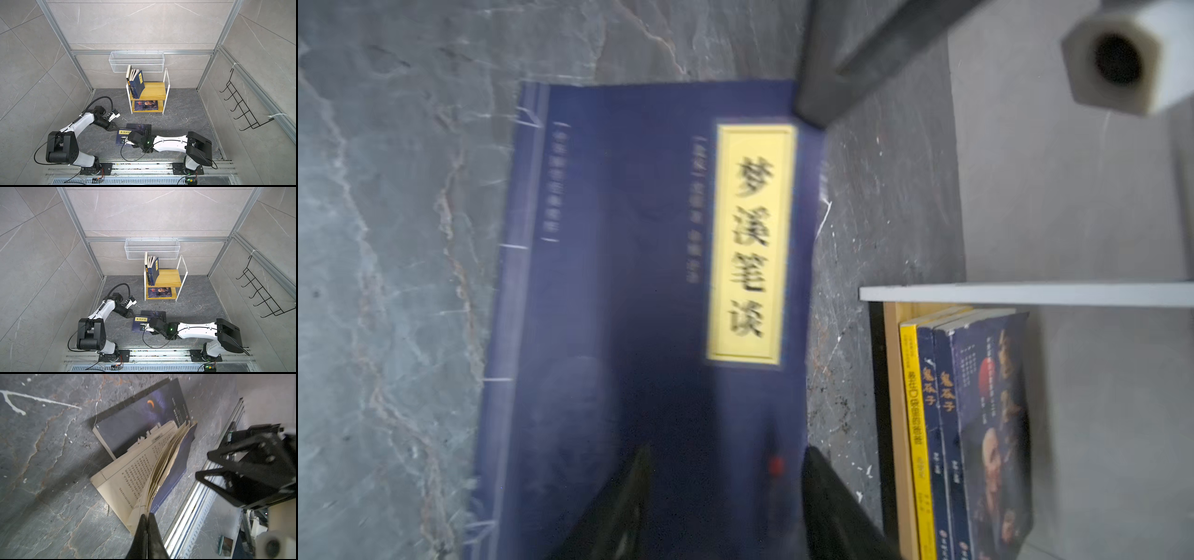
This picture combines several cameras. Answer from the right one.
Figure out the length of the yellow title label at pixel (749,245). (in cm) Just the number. 7.7
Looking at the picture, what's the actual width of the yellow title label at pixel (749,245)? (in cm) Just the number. 2.7
